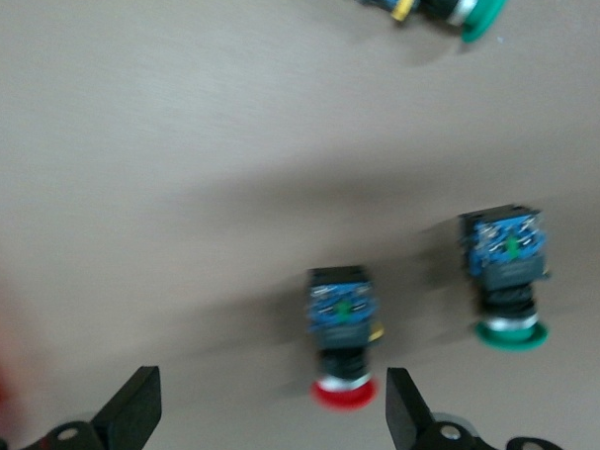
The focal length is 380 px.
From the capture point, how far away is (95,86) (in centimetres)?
20.5

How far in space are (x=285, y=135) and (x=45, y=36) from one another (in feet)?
0.439

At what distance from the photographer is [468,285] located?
9.52 inches

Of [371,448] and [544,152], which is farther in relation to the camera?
[371,448]

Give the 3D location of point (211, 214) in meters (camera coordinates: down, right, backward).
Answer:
(-0.006, -0.052, -0.224)

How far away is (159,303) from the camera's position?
0.235m

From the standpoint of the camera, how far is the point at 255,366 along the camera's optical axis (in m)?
0.248

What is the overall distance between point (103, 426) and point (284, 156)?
0.153m

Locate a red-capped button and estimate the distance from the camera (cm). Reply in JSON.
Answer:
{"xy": [340, 335], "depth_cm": 20.9}

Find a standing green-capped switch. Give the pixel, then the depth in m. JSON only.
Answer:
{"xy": [509, 277], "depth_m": 0.202}

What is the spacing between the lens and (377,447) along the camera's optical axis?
0.874ft

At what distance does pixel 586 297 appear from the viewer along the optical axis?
24.7 centimetres

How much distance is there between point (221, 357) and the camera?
0.805 ft

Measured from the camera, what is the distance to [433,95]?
21.4cm

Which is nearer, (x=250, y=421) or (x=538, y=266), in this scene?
(x=538, y=266)

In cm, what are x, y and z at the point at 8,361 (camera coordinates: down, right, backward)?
(8.7, -18.5, -23.9)

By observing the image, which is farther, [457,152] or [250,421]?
[250,421]

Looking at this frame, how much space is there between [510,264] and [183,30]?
21.1 centimetres

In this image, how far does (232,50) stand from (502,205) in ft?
0.589
